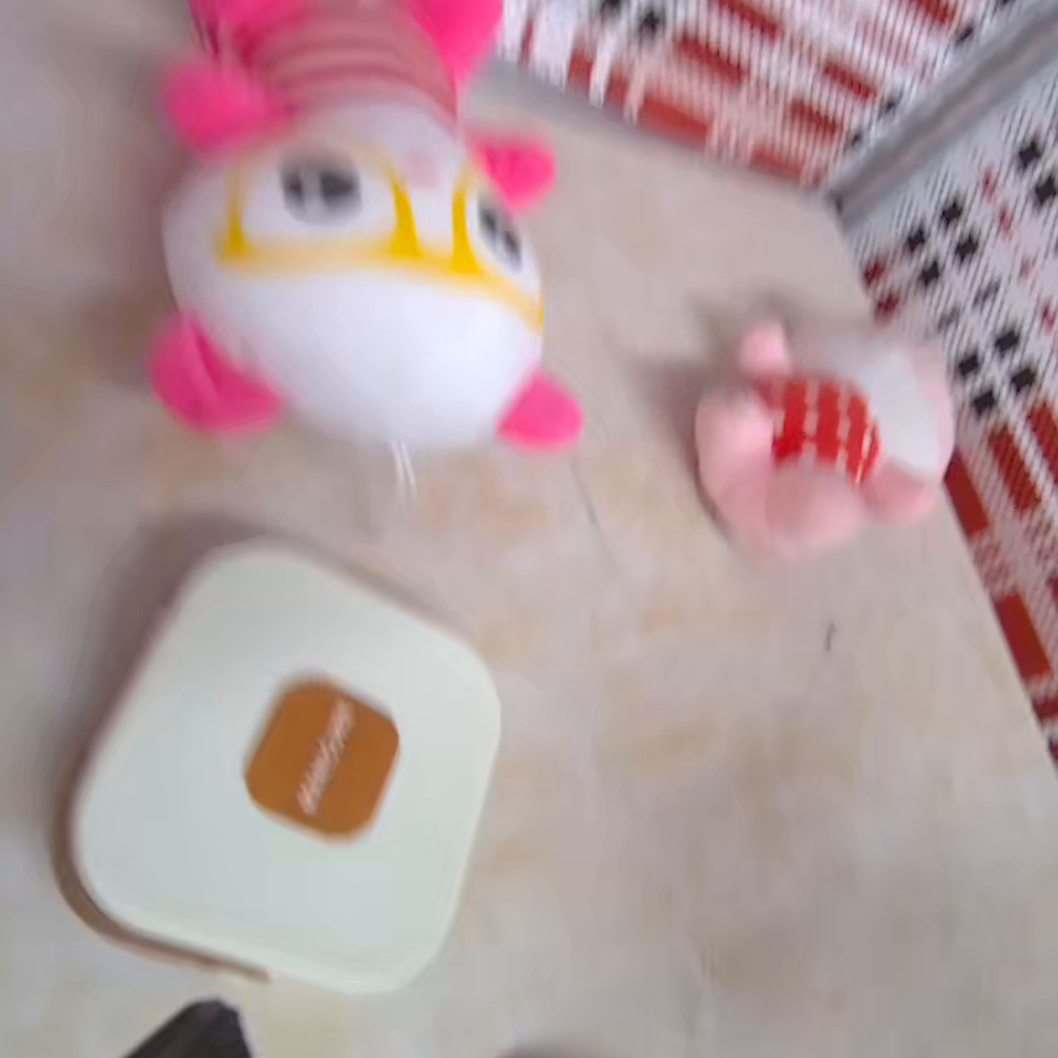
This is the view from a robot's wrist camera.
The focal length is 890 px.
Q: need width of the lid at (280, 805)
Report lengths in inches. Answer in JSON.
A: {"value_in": 4.1}
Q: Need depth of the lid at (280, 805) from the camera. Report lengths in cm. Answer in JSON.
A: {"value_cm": 24.2}
